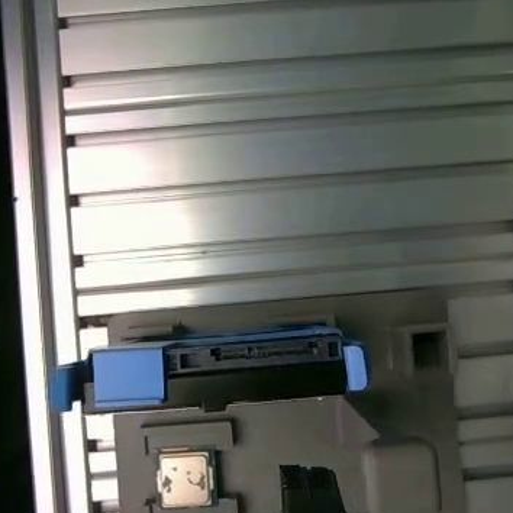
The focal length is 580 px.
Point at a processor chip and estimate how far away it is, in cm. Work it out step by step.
Location: (186, 470)
Opposite edges: (157, 479), (213, 479)
Size in the image = 213 - 157 = 56 px
True size: about 3.4 cm
Depth = focal length * true size / size in the image = 580 * 3.4 / 56 = 35.2 cm
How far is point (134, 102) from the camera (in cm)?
37.8
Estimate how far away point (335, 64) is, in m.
0.381
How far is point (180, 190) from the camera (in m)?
0.377
